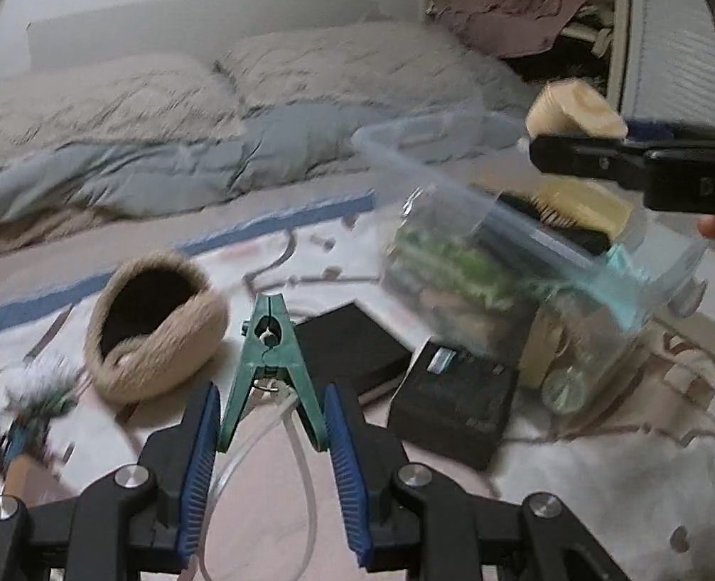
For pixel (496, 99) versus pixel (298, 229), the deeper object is pixel (496, 99).
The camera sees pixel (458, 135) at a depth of 602 mm.
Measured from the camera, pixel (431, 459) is 359 mm away.
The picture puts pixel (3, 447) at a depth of 276 mm.
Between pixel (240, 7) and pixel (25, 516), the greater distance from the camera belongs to pixel (240, 7).
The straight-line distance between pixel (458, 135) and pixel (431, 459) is 446 mm.
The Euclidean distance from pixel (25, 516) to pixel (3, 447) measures 338 mm.
